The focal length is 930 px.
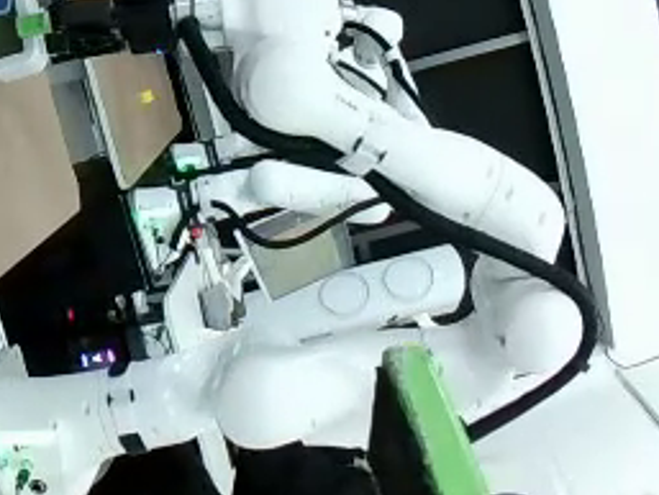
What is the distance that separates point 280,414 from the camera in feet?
3.275

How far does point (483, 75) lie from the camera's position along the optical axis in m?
4.834

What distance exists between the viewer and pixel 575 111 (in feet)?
14.582

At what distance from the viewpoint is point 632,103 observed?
443.8 centimetres

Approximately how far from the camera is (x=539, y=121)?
4916 mm

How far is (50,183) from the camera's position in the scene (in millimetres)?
1099

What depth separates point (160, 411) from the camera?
106.5 cm

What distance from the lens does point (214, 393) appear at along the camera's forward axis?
1055mm
